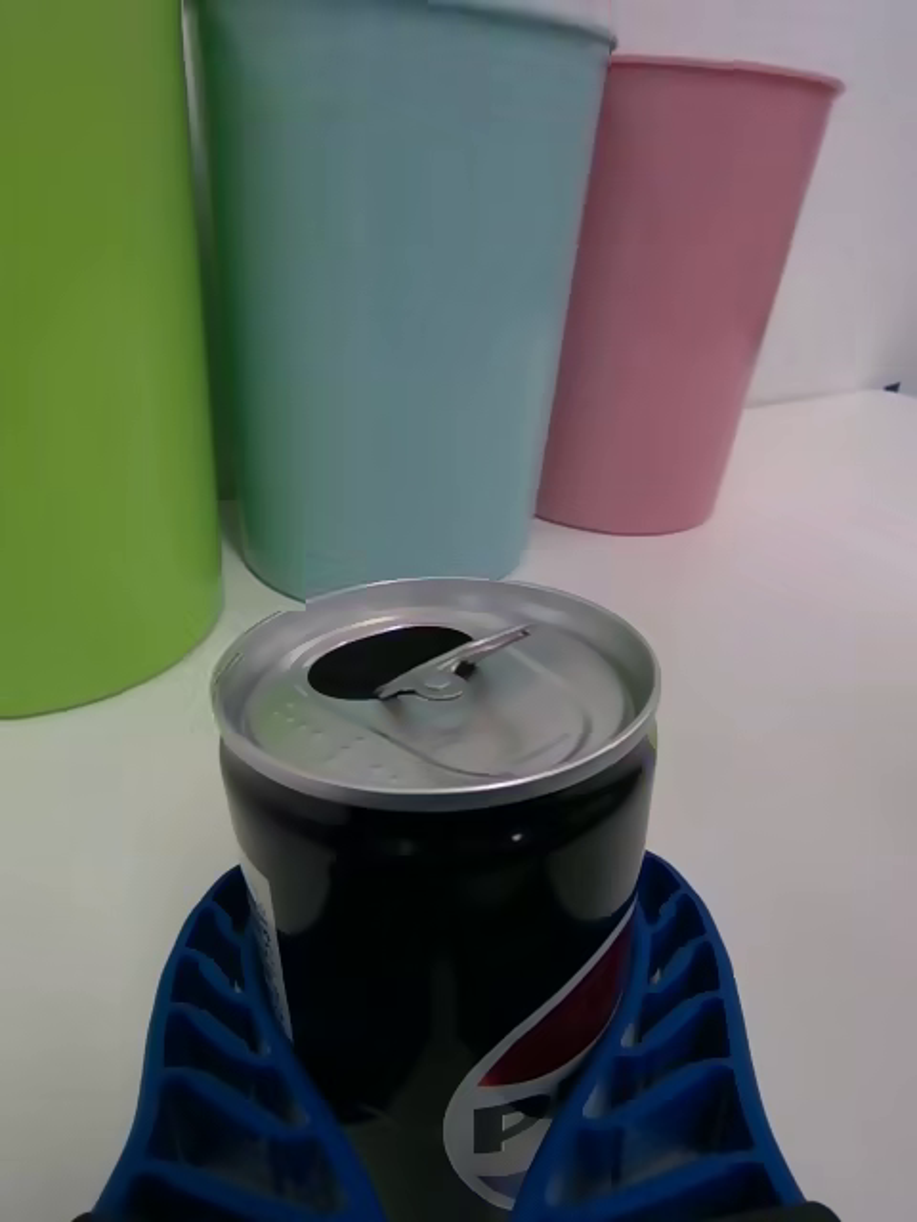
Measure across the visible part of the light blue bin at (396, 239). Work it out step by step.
Real size: about 13.8 cm
Edge pixels: (220, 298), (566, 298)
Size in pixels = 566 - 220 = 346 px
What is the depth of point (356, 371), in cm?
28.0
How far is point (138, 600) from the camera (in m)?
0.271
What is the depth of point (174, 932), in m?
0.199
